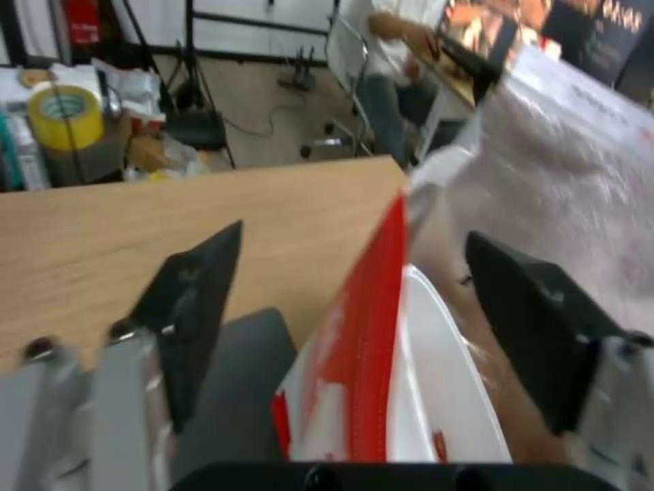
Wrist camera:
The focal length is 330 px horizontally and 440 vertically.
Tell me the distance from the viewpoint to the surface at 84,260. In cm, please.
43.6 cm.
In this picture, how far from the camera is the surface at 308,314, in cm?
49.3 cm.
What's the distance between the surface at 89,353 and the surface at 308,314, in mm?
270 mm.
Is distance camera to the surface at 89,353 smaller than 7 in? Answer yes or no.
No.
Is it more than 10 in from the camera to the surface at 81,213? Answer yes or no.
Yes.
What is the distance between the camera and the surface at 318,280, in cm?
53.6 cm.
